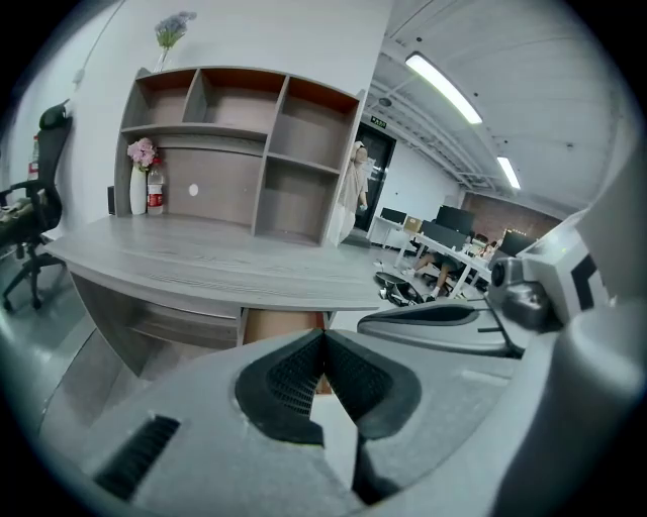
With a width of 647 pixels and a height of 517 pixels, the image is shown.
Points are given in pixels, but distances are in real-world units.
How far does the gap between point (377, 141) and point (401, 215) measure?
76.64 inches

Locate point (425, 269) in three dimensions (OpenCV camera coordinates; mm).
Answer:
(2110, 256, 2849)

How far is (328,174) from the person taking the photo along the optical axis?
0.53m

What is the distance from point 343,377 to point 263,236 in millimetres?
506

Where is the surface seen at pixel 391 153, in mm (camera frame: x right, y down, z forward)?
(1632, -2498, 3101)

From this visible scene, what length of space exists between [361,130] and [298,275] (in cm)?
395.9

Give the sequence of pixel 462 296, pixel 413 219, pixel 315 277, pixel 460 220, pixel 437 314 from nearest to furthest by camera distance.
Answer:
pixel 437 314
pixel 315 277
pixel 462 296
pixel 460 220
pixel 413 219

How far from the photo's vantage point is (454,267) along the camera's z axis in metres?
2.00

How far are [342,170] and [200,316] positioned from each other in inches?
33.73

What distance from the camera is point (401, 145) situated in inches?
120.72

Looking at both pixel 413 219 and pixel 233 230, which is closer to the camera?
pixel 233 230

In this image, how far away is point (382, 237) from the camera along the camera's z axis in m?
3.71

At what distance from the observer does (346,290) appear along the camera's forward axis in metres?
0.34

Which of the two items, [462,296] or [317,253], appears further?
[462,296]

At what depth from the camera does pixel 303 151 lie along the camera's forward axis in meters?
0.52

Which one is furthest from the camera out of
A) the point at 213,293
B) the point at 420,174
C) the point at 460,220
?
the point at 420,174

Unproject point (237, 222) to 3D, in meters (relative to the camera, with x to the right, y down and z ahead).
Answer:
(-0.361, -0.143, 0.574)

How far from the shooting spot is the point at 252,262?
34.5 centimetres

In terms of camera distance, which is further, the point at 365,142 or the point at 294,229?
the point at 365,142

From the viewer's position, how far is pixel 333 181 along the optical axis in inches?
20.89

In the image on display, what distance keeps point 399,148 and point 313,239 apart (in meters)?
4.08

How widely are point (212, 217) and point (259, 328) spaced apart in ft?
1.65

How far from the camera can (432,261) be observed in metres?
2.35
